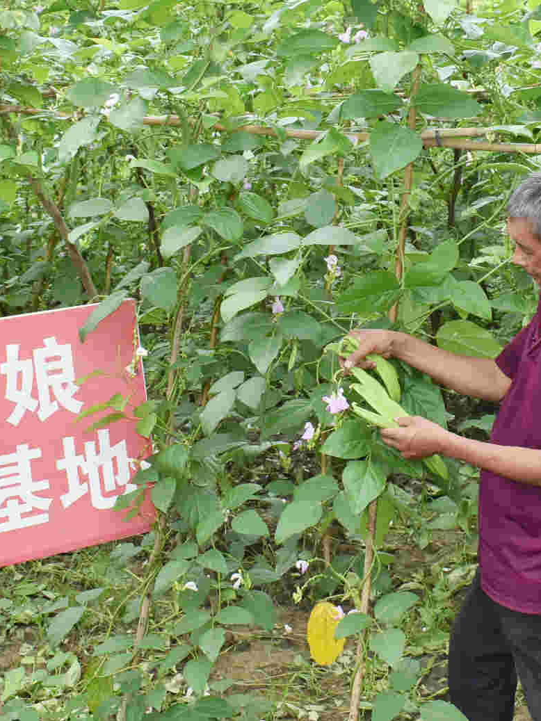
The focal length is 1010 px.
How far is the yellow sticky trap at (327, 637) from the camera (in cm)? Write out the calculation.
Endpoints: (324, 601), (326, 666)
True size ≈ 12.1 cm
Apparent size = √((326 − 324)² + (666 − 601)²) = 65 px
Depth = focal length × true size ÷ apparent size = 1010 × 12.1 ÷ 65 = 188.0 cm
